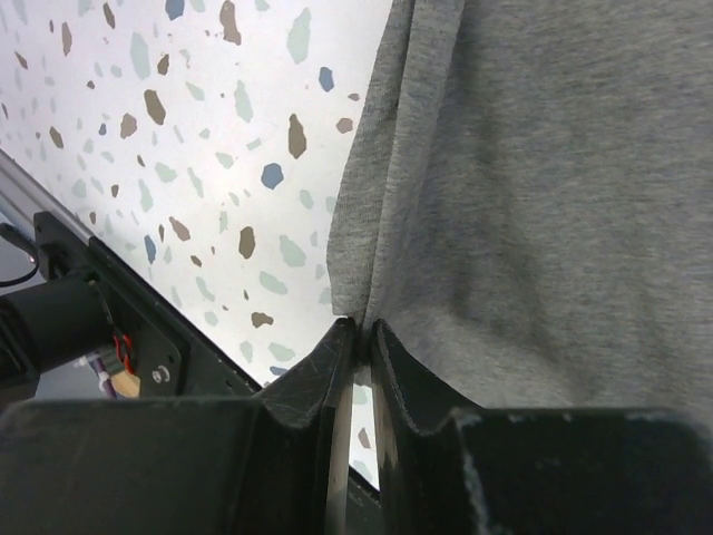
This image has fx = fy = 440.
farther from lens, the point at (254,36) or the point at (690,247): The point at (254,36)
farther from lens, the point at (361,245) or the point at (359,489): The point at (359,489)
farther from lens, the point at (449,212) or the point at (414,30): The point at (449,212)
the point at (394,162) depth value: 15.6 centimetres
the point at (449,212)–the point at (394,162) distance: 4.0 centimetres
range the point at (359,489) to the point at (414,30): 23.7 centimetres
